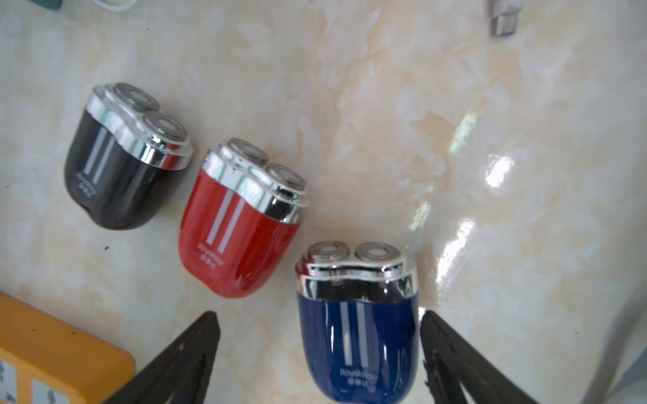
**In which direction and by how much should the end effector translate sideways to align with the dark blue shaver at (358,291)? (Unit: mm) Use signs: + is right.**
16

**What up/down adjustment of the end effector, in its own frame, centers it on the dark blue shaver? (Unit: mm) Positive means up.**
13

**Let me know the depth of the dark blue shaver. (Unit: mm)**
94

